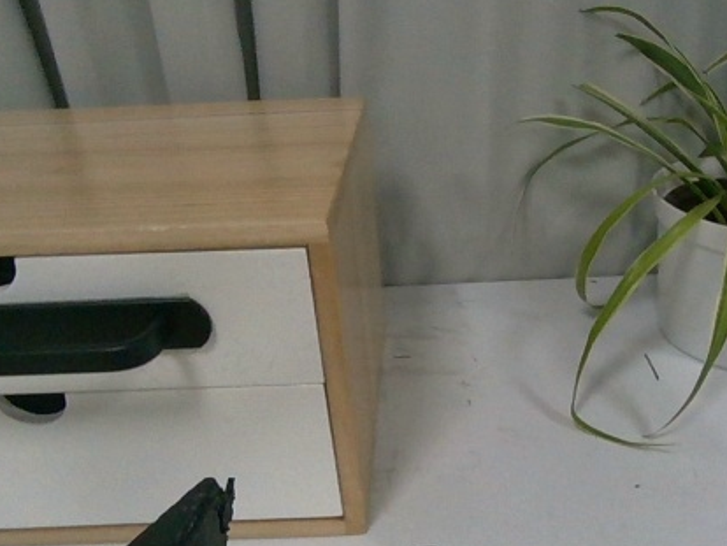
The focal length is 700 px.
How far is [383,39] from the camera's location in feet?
2.00

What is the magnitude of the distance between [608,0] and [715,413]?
13.86 inches

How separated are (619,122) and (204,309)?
17.61 inches

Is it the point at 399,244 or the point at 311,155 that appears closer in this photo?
the point at 311,155

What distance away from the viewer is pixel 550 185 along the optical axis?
67.8 cm

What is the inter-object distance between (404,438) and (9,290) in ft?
0.95

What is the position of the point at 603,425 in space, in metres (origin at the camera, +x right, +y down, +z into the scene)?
(0.185, 0.118, 0.520)

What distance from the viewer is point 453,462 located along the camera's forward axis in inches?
19.57

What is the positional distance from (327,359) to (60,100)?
41.9 centimetres

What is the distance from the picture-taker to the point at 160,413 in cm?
39.5

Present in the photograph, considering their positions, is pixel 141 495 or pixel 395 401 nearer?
pixel 141 495

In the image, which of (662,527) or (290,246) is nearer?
(290,246)

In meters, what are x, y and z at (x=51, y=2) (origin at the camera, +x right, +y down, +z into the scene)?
(-0.244, -0.212, 0.590)

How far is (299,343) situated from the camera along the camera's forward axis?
366 mm

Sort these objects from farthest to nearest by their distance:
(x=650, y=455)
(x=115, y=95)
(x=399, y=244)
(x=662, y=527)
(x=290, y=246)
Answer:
(x=399, y=244) → (x=115, y=95) → (x=650, y=455) → (x=662, y=527) → (x=290, y=246)

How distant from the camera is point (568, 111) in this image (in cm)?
63.7

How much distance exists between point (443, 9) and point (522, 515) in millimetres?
411

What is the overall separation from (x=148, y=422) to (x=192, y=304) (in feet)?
0.29

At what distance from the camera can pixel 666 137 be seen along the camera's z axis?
0.60 meters

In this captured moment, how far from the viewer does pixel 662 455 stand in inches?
19.03

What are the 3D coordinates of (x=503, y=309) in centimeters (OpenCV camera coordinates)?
(14.1, 3.7, 69.4)

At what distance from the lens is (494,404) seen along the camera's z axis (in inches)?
21.89

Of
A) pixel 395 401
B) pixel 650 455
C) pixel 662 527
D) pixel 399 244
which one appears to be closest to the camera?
pixel 662 527
